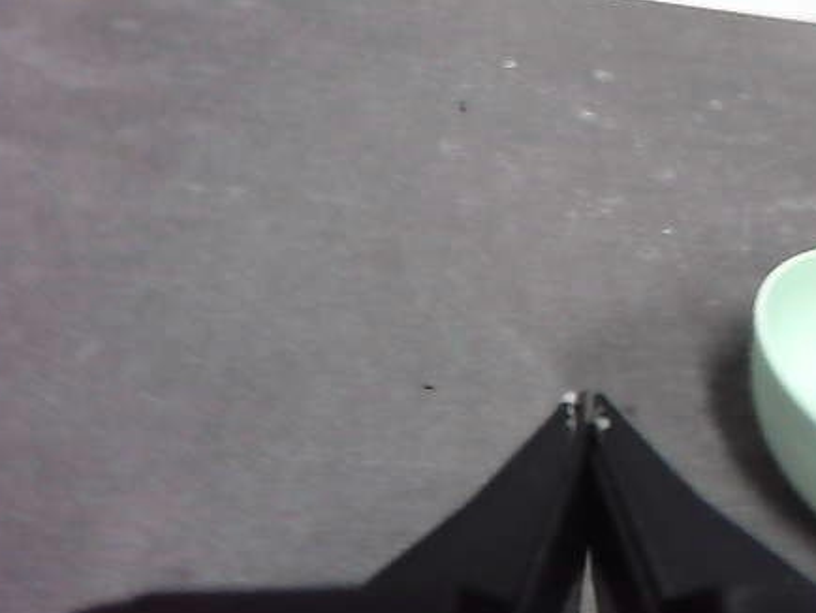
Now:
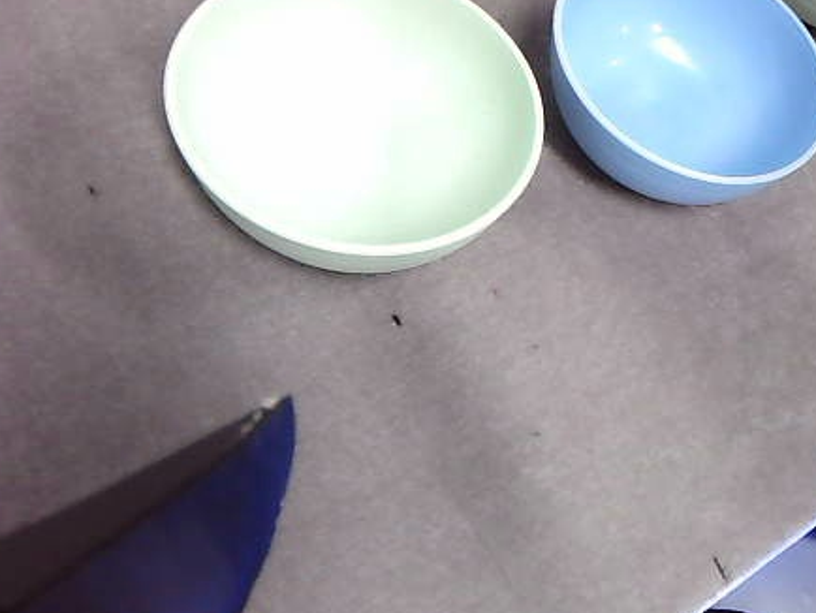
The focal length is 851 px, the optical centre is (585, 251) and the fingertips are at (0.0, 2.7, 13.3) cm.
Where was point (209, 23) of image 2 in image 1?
[799, 279]
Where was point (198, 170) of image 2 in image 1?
[795, 391]
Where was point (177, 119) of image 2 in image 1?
[772, 345]
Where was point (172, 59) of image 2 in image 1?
[761, 296]
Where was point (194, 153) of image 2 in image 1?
[789, 376]
